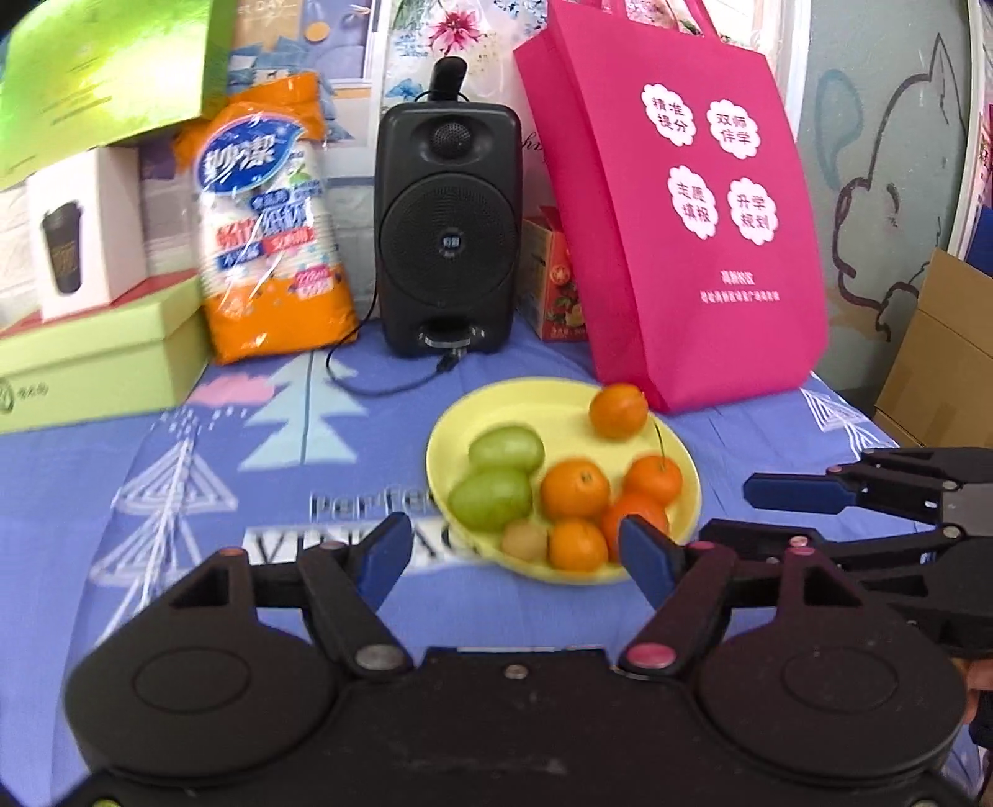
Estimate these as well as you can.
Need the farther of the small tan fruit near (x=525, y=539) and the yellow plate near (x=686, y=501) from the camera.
yellow plate

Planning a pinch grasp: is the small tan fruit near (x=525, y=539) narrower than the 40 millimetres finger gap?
yes

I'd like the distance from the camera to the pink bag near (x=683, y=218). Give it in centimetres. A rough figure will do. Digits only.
37

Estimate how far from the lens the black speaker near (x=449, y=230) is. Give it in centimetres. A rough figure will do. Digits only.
37

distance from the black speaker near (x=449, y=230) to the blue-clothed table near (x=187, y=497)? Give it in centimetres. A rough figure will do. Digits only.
29

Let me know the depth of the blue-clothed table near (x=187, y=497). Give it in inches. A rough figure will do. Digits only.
10

